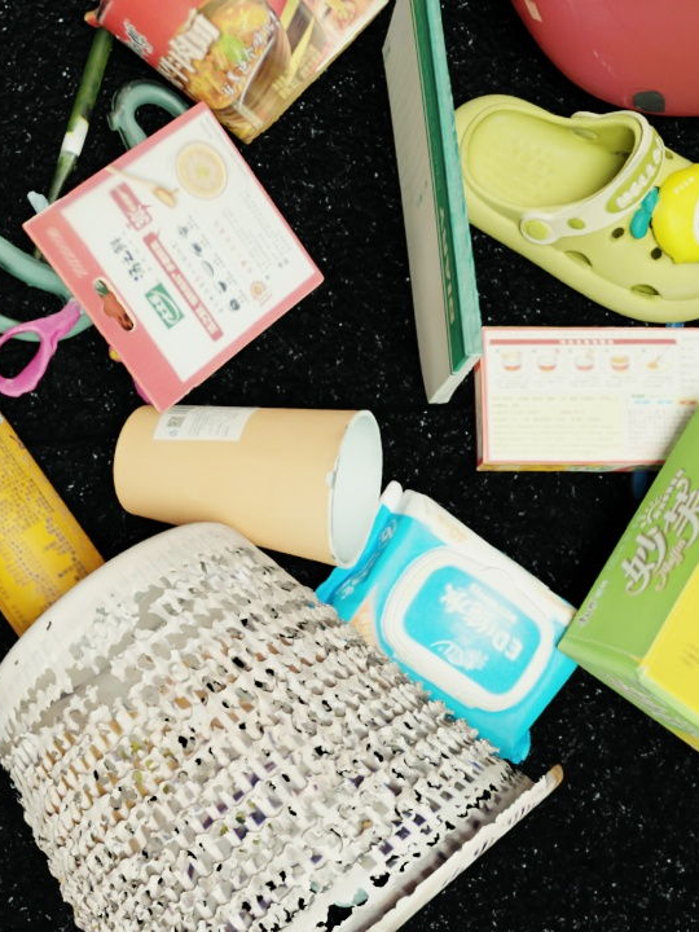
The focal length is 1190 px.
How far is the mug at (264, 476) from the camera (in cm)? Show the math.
Opposite edges: (113, 481), (381, 490)
Physical size: about 13.6 cm
Size in the image = sqrt((381 - 113)^2 + (490 - 481)^2) = 268 px
Distance from the camera = focal length * physical size / size in the image = 1190 * 13.6 / 268 = 60.4 cm
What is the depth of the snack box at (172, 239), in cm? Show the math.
Opposite edges: (111, 163), (243, 348)
Physical size: about 11.6 cm
Size in the image = sqrt((243 - 111)^2 + (348 - 163)^2) = 227 px
Distance from the camera = focal length * physical size / size in the image = 1190 * 11.6 / 227 = 60.8 cm
